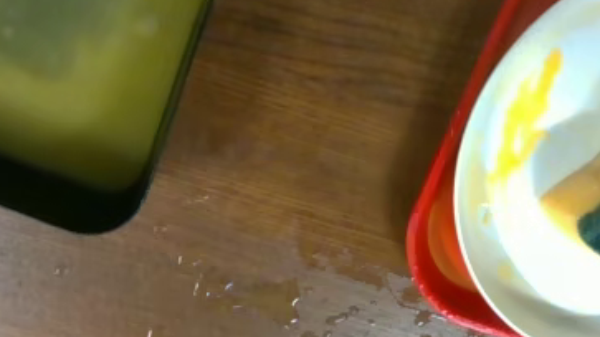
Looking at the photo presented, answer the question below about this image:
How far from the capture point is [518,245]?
26.7cm

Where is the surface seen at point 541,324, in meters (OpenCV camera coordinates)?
(0.117, 0.076, 0.266)

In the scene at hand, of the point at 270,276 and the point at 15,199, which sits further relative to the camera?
the point at 270,276

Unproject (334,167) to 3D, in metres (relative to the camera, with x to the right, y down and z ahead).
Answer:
(0.016, 0.000, 0.256)

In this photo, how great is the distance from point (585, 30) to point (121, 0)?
0.663 feet

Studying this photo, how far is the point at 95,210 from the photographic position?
0.794 ft

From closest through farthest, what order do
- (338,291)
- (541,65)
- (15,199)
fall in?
(15,199) < (541,65) < (338,291)

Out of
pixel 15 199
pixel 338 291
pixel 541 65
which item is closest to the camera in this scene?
pixel 15 199

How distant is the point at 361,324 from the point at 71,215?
0.153 metres

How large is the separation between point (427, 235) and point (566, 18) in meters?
0.112

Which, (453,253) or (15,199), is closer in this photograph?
(15,199)

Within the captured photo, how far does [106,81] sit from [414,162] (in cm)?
14.6

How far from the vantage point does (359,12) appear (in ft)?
0.790

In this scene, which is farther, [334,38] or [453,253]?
[453,253]

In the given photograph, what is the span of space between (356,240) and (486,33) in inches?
4.38

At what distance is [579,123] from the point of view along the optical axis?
255 millimetres

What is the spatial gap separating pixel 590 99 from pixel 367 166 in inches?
4.09

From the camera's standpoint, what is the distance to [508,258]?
0.267 m

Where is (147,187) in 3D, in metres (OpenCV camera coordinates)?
(-0.066, 0.008, 0.229)

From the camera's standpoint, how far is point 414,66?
24.8cm

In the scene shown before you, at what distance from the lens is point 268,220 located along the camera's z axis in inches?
10.21

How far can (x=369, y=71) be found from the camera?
24.7 cm

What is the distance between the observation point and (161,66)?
236 mm
